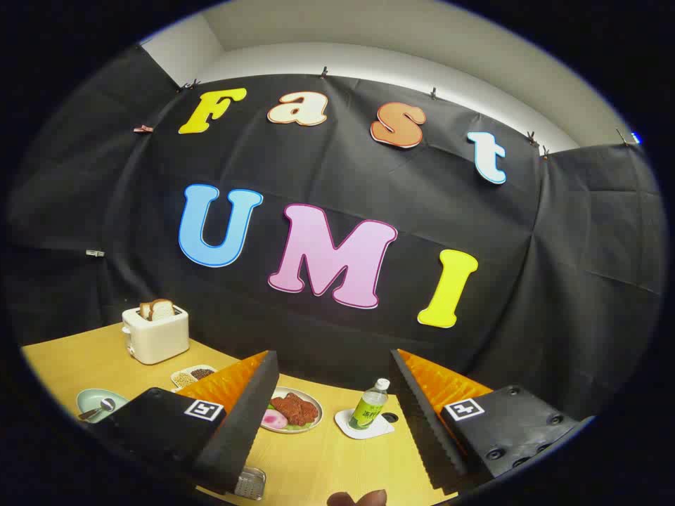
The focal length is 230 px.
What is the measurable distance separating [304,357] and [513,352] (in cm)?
92.3

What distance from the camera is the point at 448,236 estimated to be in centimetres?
75.1

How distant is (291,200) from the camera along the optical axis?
2.457 ft

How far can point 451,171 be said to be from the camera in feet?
2.471

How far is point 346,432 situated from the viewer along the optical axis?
0.380 m

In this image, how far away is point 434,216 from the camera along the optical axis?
751mm

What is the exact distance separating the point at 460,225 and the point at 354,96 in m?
0.749

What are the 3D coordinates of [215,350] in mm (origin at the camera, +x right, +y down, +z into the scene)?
(-488, 439, 749)

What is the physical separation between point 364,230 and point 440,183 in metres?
0.359

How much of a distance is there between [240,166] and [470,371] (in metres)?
1.351

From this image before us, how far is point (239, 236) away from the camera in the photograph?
74.5cm

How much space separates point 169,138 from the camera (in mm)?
751

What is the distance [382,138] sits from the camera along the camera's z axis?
0.760 meters

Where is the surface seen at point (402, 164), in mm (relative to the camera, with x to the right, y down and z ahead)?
(233, -370, 753)

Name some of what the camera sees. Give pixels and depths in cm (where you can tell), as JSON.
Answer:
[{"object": "coaster", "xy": [372, 431], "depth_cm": 38.8}, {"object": "divided dish", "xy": [187, 377], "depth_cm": 45.8}, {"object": "pale green plate", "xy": [91, 401]}, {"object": "food plate", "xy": [297, 410], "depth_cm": 42.8}, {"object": "toaster", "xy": [155, 332], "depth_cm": 47.0}, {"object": "wooden table", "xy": [93, 358]}]
